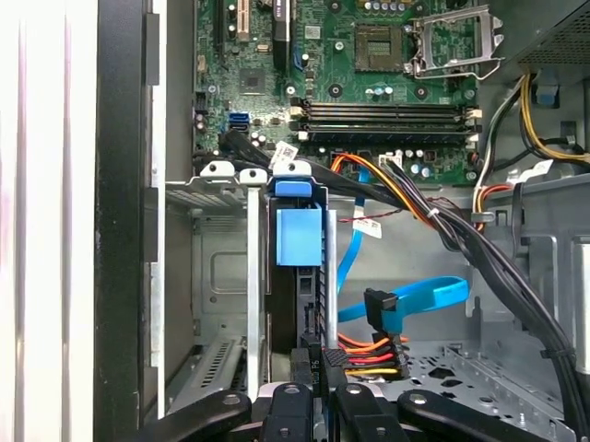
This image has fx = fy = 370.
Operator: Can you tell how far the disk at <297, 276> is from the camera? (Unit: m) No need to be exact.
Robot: The disk at <297, 276> sits about 0.17 m away.
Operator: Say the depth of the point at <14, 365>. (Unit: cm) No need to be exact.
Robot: Close to 14 cm.
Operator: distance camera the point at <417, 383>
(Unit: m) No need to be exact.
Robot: The camera is 0.26 m from the point at <417, 383>.
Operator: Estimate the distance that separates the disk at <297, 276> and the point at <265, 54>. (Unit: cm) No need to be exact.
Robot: Estimated: 22 cm.
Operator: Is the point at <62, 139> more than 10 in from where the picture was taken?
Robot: nope
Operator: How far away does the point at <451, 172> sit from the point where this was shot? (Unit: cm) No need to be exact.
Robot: Its depth is about 32 cm.
